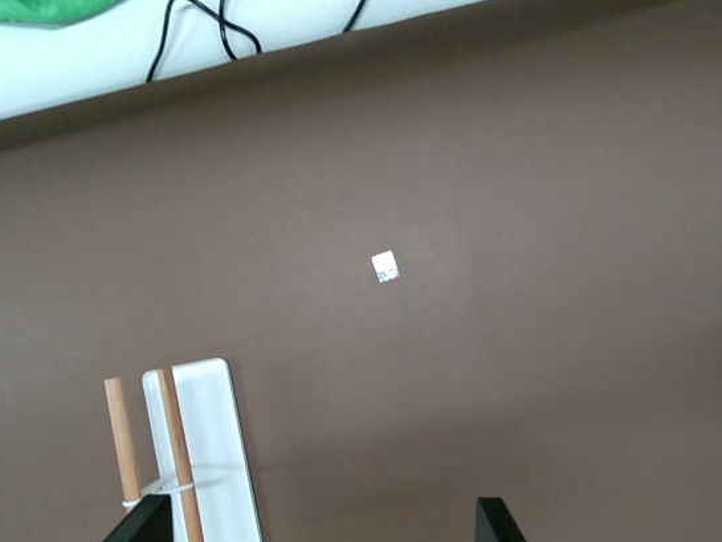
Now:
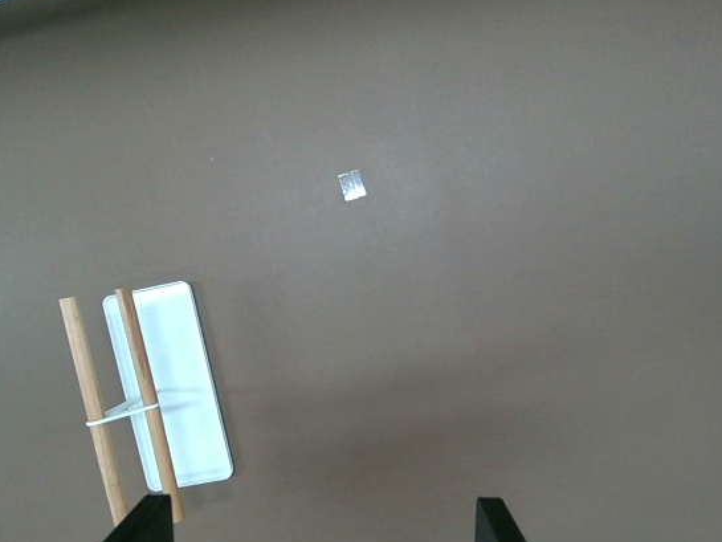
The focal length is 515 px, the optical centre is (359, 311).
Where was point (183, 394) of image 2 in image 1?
[216, 470]
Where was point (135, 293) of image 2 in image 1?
[175, 370]
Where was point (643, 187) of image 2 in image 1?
[674, 267]
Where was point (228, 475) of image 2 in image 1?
out of view
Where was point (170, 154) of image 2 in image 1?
[212, 237]
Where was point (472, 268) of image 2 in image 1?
[504, 347]
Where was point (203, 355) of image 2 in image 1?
[237, 432]
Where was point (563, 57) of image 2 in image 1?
[588, 145]
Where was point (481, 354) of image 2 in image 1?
[516, 434]
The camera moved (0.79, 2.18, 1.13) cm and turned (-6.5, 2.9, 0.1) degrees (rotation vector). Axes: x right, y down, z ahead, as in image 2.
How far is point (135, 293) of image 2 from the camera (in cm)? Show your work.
Match in image 1: (175, 370)
Lens distortion: small
Corrected for the turn = (175, 370) rotated by (6.5, -2.9, -0.1) degrees = (146, 312)
Disparity in y = 312 - 293 = 19 px
Pixels from centre = 312 - 311 = 1 px
Depth = (focal length · move down - pixels from centre · move ahead) / disparity = (515 · 2.18 - 1 · 1.13) / 19 = (1122.7 - 1.13) / 19 = 1121.57 / 19 = 59.0 cm
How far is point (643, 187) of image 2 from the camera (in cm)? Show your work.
Match in image 1: (674, 267)
Lens distortion: small
Corrected for the turn = (674, 267) rotated by (6.5, -2.9, -0.1) degrees = (644, 209)
Disparity in y = 209 - 187 = 22 px
Pixels from centre = 209 - 311 = -102 px
Depth = (focal length · move down - pixels from centre · move ahead) / disparity = (515 · 2.18 - (-102) · 1.13) / 22 = (1122.7 - (-115.26)) / 22 = 1237.96 / 22 = 56.3 cm
